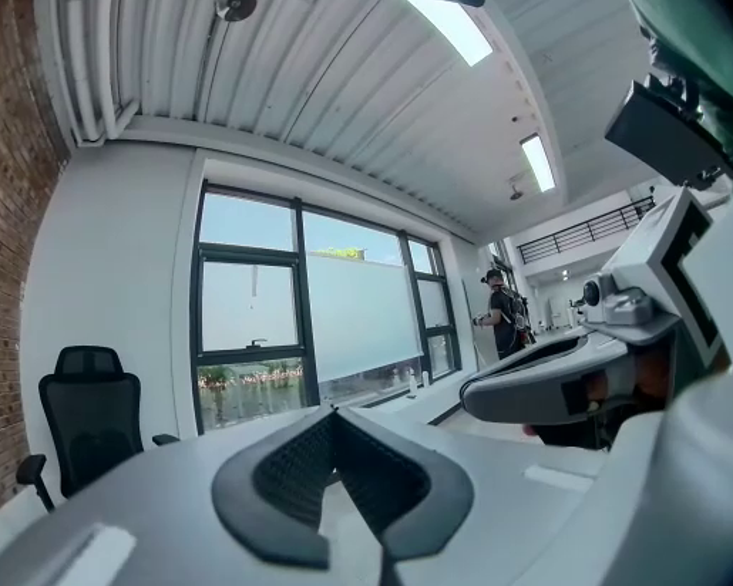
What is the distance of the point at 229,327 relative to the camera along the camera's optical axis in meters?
1.38

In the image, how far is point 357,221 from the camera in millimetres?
2625

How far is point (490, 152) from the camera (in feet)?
7.35

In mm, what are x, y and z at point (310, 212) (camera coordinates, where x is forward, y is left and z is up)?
(2211, 584, 885)

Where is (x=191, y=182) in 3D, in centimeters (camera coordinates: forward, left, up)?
(115.8, 123.3, 83.8)

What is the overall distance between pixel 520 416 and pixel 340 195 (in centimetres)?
236.1

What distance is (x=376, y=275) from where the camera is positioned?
2.59 m

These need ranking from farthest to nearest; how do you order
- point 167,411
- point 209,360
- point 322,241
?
1. point 322,241
2. point 209,360
3. point 167,411

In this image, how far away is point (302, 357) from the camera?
1.71 meters

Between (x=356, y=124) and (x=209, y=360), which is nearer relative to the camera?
(x=209, y=360)

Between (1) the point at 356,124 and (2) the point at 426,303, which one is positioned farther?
(2) the point at 426,303

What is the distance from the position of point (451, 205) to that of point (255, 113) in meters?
2.97

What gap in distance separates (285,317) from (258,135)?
1.65 m

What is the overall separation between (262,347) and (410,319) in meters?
1.90

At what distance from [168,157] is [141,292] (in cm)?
109.8

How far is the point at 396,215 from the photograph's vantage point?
2.72 m

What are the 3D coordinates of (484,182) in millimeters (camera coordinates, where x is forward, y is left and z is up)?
(2798, -1722, 1574)

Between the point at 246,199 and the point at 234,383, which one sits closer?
the point at 234,383

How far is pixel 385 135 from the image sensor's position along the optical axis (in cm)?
187.6

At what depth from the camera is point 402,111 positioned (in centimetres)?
162.9

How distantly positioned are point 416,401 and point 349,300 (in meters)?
1.26

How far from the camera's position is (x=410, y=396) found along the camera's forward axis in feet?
7.41

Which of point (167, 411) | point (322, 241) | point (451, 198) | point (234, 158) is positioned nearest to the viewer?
point (167, 411)
